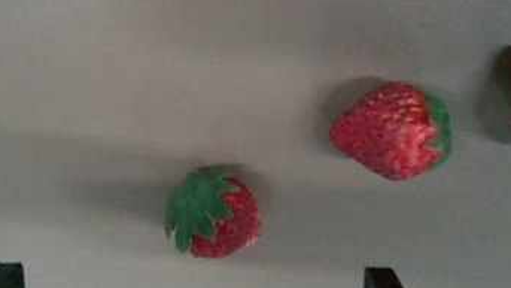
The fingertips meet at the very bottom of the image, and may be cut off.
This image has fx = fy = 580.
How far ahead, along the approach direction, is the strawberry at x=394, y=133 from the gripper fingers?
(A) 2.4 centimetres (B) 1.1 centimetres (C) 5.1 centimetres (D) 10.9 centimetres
(A)
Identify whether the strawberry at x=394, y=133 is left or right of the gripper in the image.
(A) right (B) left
(A)
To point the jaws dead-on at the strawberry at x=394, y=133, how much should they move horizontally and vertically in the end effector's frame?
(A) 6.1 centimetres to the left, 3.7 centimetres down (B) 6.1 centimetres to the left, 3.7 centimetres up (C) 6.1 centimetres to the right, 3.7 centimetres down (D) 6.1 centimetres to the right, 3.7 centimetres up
(D)
